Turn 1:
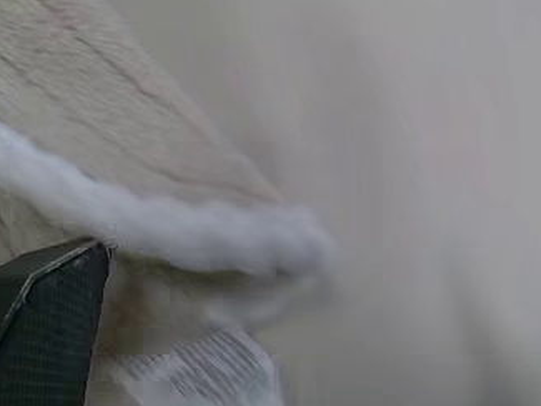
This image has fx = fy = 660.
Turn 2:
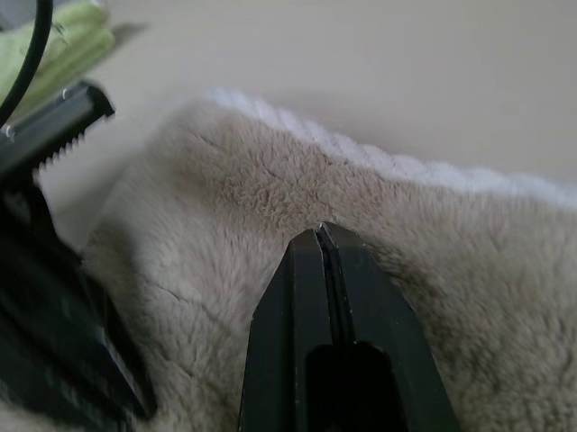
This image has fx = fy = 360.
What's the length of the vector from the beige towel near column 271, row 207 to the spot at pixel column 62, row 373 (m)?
Around 0.066 m.
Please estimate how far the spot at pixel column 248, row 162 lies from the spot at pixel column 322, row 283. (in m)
Around 0.062 m.
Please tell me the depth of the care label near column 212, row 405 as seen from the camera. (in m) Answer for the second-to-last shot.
Around 0.125 m.
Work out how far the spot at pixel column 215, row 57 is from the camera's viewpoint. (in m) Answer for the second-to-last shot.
Around 0.148 m.
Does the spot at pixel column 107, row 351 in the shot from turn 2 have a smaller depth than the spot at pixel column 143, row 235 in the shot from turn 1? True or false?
True.
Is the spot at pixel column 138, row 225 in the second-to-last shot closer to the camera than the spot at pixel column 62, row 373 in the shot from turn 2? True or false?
False.
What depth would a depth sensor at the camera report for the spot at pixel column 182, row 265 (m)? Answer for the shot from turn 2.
Around 0.102 m.
